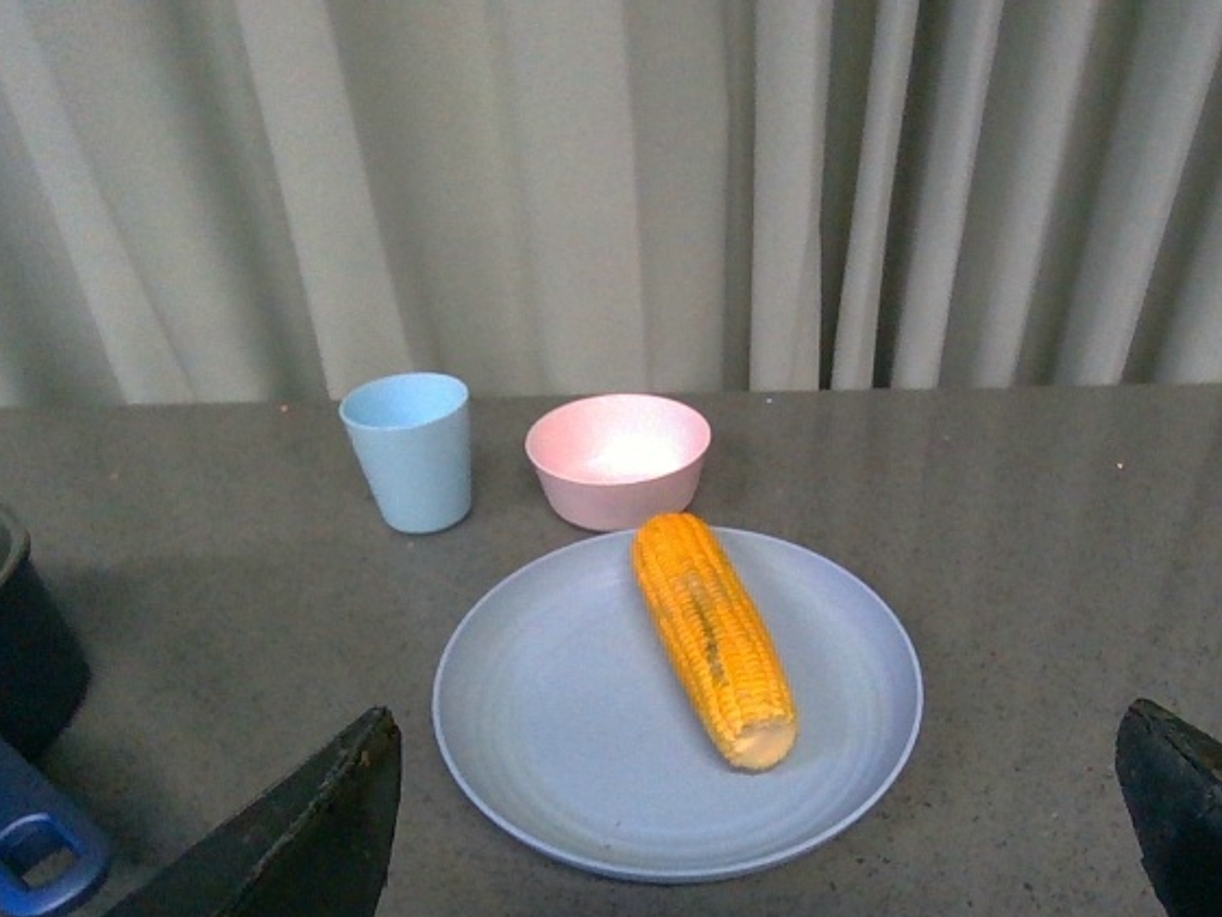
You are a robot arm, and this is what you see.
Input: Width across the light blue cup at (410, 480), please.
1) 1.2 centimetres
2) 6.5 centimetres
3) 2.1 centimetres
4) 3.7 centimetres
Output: 2) 6.5 centimetres
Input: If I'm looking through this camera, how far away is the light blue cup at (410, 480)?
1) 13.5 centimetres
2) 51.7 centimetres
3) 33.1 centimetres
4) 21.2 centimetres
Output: 2) 51.7 centimetres
